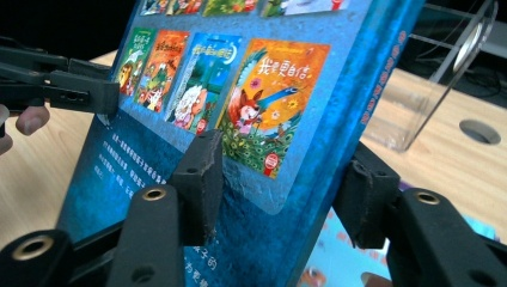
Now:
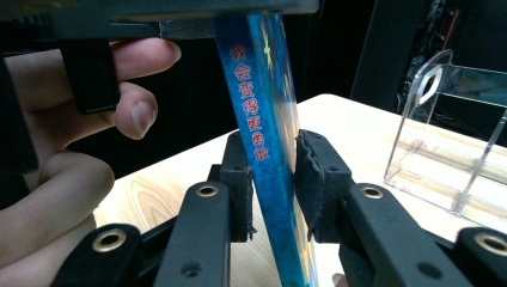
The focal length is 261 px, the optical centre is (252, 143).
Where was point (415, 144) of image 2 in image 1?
hidden
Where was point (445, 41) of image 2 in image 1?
out of view
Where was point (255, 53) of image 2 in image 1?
moved
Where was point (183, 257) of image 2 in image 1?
on the gripper
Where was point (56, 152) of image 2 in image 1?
out of view
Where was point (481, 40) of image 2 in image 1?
out of view
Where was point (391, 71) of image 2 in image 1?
out of view
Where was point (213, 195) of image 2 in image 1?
on the gripper
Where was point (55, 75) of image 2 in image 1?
out of view
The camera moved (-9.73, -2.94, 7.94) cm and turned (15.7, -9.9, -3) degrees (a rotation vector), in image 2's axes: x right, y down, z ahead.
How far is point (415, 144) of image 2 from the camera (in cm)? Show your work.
Same point in image 1: hidden, so can't triangulate
Depth ≈ 38.0 cm
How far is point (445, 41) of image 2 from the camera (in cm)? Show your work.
Same point in image 1: out of view, so can't triangulate
Depth ≈ 157.9 cm
